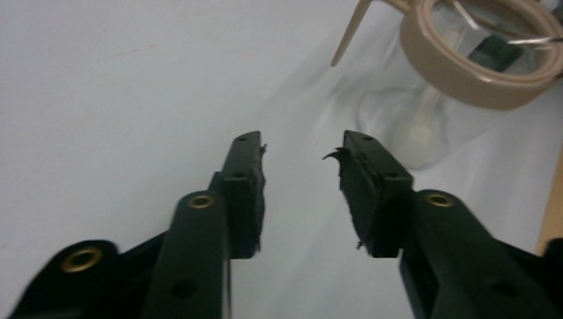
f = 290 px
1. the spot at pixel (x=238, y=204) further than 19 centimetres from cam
no
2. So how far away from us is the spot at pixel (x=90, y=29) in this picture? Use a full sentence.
The camera is separated from the spot at pixel (x=90, y=29) by 0.237 metres.
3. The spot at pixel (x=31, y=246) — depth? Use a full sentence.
Along the camera's viewing axis, the spot at pixel (x=31, y=246) is 0.163 metres out.
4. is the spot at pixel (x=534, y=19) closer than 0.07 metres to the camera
no
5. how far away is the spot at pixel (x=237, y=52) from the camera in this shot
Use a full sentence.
The depth of the spot at pixel (x=237, y=52) is 0.244 metres.
